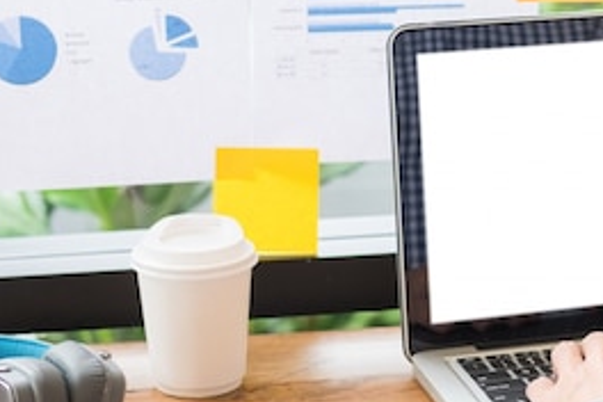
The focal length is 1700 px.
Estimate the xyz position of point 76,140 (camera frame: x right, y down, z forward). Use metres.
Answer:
(-0.21, -0.06, 1.63)

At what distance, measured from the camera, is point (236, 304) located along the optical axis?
4.70 feet

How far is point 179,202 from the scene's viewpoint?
1676 millimetres

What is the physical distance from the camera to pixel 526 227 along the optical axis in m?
1.45

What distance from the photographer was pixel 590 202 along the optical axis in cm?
145

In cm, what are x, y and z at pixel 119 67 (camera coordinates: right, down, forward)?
(-17, -13, 162)

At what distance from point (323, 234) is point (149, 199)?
17cm

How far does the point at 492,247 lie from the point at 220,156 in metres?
0.31

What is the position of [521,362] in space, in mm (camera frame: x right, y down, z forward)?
(186, 137, 1433)

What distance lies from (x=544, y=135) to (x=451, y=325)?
18cm

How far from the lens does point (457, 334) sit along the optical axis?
1458 millimetres

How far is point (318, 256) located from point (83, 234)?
231 mm

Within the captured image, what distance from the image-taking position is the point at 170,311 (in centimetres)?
142

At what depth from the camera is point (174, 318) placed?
1.42m

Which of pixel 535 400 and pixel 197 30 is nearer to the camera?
pixel 535 400

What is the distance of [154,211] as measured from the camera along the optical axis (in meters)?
1.68

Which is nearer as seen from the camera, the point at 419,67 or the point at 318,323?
the point at 419,67

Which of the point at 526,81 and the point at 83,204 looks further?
the point at 83,204

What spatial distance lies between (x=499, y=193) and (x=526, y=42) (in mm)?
130

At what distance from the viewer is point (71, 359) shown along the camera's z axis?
1.31 m

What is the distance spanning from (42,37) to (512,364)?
539 millimetres
